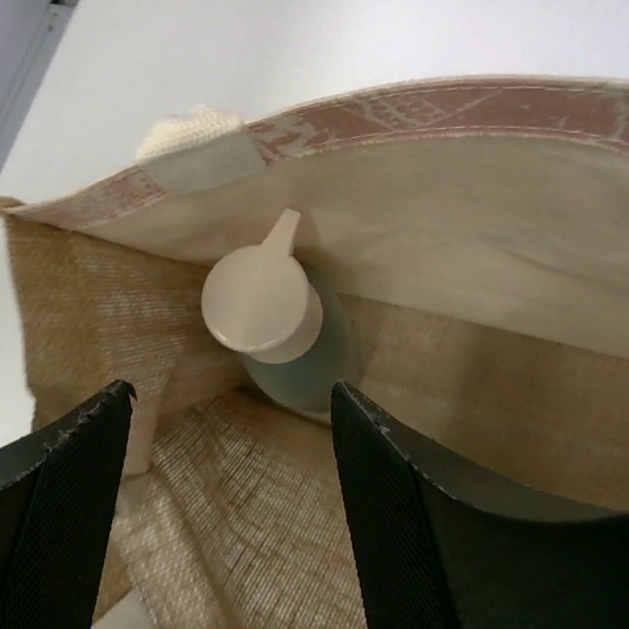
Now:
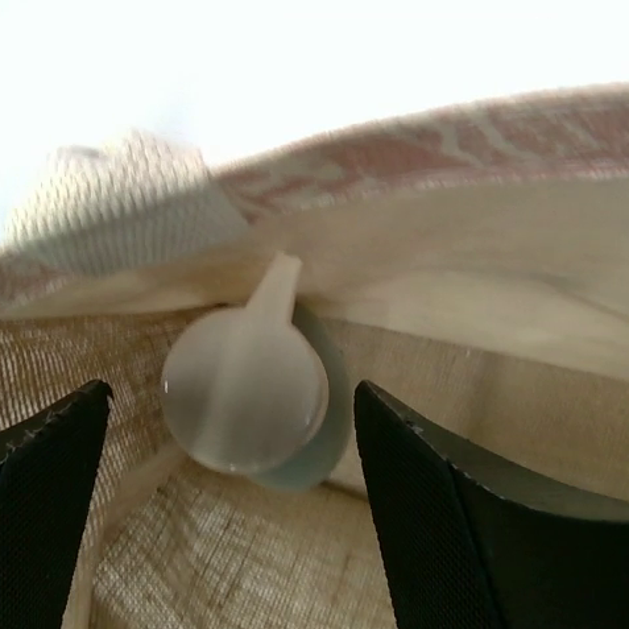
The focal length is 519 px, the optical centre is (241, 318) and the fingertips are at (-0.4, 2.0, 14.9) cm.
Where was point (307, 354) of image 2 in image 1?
[299, 275]
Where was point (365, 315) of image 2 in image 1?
[372, 291]
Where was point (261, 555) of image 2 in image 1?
[275, 476]
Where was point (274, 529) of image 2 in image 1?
[287, 458]
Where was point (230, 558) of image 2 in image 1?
[249, 476]
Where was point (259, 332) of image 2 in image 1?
[269, 258]
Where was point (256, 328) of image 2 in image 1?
[268, 256]
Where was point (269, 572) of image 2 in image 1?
[280, 489]
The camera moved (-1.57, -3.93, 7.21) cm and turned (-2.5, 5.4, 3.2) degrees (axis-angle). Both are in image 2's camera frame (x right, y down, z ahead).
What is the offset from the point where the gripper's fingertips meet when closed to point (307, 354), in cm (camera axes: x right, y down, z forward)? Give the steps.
Same point in image 1: (299, 275)
Lens distortion: small
Without the rotation = (299, 275) rotated by (2.5, -5.4, -3.2) degrees = (247, 251)
Parallax in y = 251 − 354 = -103 px
Pixels from centre = 251 − 318 = -67 px
Depth = (focal length × move down − pixels from centre × move ahead) / parallax = (519 × (-3.93) − (-67) × 7.21) / (-103) = (-2039.67 − (-483.07)) / (-103) = -1556.6 / (-103) = 15.1 cm
Right of the camera = (x − centre x) × depth / focal length = (307 − 241) × 15.1 / 519 = 1.9 cm
Down from the camera = (y − centre y) × depth / focal length = (354 − 318) × 15.1 / 519 = 1.0 cm
From the fingertips = (right, down, depth) − fingertips = (1.9, 1.0, 15.1) − (-0.4, 2.0, 14.9) = (2.3, -1.0, 0.2) cm
Between the fingers? maybe
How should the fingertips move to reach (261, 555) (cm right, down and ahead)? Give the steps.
Same point in image 1: (275, 476)
Lens distortion: small
Without the rotation = (275, 476) rotated by (2.5, -5.4, -3.2) degrees = (234, 450)
Parallax in y = 450 − 555 = -105 px
Pixels from centre = 450 − 318 = 132 px
Depth = (focal length × move down − pixels from centre × move ahead) / parallax = (519 × (-3.93) − 132 × 7.21) / (-105) = (-2039.67 − 951.72) / (-105) = -2991.39 / (-105) = 28.5 cm
Right of the camera ≈ 1.1 cm
Down from the camera ≈ 13.2 cm
From the fingertips = (right, down, depth) − fingertips = (1.1, 13.2, 28.5) − (-0.4, 2.0, 14.9) = (1.5, 11.2, 13.6) cm
Between the fingers? no
